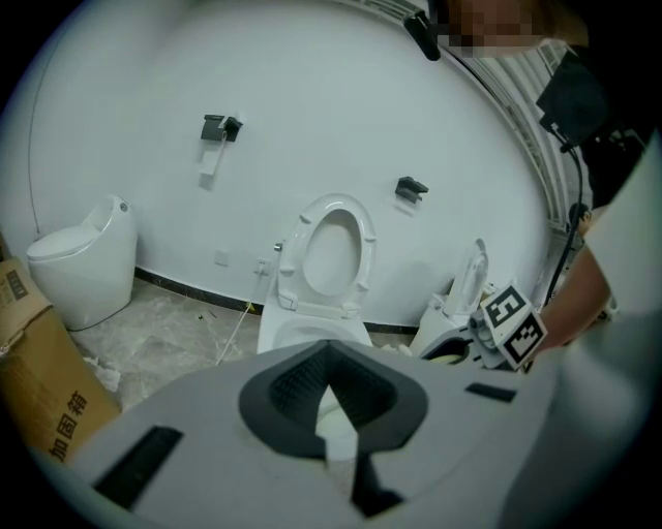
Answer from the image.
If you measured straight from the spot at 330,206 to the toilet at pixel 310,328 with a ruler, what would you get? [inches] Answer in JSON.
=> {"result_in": 17.8}
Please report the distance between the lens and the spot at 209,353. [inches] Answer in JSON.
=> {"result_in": 23.3}
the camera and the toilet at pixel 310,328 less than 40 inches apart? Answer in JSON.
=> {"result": true}
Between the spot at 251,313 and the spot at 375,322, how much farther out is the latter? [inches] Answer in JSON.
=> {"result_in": 9.1}
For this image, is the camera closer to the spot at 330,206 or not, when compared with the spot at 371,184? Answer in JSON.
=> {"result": true}
